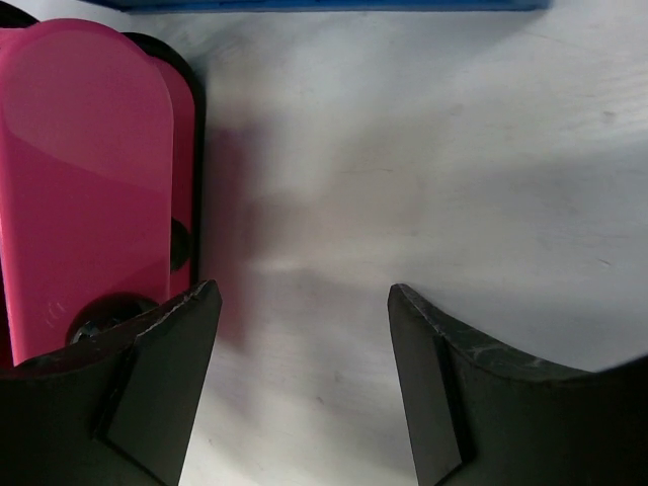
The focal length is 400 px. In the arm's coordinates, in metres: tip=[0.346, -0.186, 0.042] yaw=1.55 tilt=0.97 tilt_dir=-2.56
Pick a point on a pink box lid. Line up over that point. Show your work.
Pink box lid: pixel (86, 183)
Spot straight below the gripper: (344, 279)
Error right in the picture ≈ -0.054 m
Error up in the picture ≈ 0.040 m
Picture right, in the arm's axes = (cos(yaw), sin(yaw)) = (cos(1.55), sin(1.55)) = (0.021, 1.000)
Picture up, in the arm's axes = (-sin(yaw), cos(yaw)) = (-1.000, 0.021)
Move = error right × picture right + error up × picture up = -0.054 × (0.021, 1.000) + 0.040 × (-1.000, 0.021) = (-0.041, -0.053) m
Goal = tip + move = (0.346, -0.186) + (-0.041, -0.053) = (0.305, -0.239) m
Length of the move = √((-0.041)² + (-0.053)²) = 0.067 m
Lined up already (within 0.02 m)? 0.067 ≥ 0.02, so no
